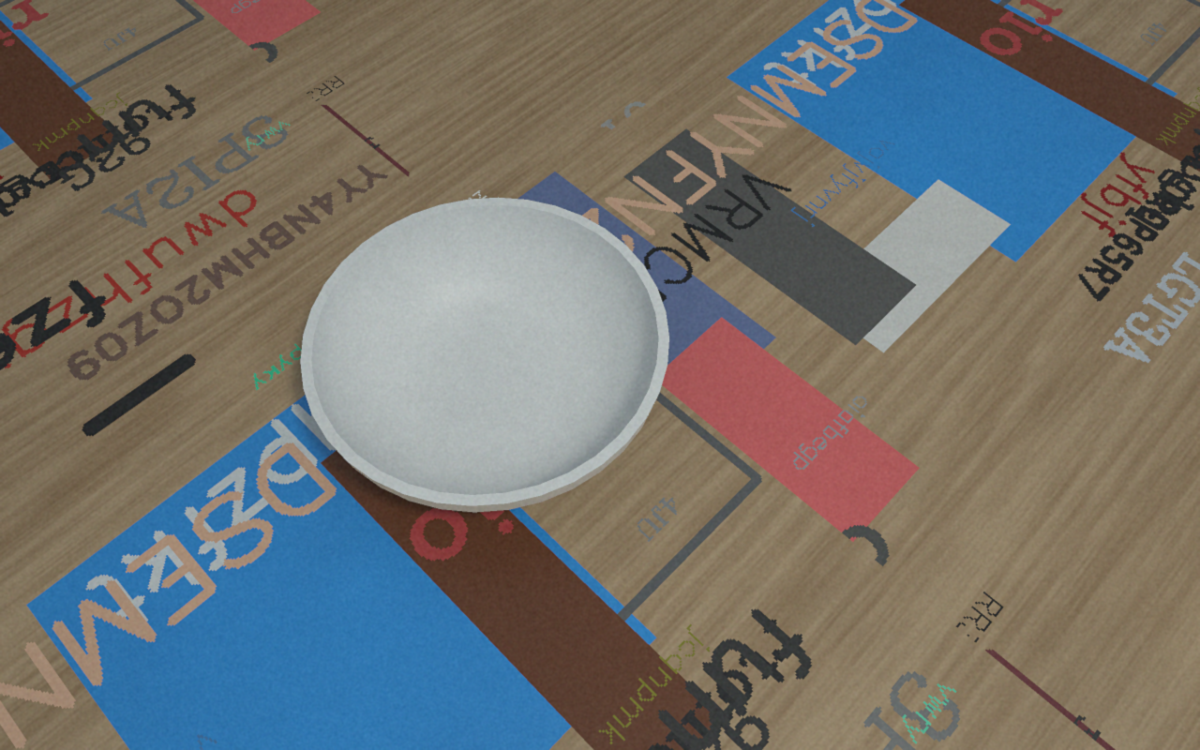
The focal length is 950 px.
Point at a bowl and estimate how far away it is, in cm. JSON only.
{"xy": [485, 353], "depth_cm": 29.4}
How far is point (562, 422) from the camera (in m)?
0.282
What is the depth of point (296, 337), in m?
0.303
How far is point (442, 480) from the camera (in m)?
0.266
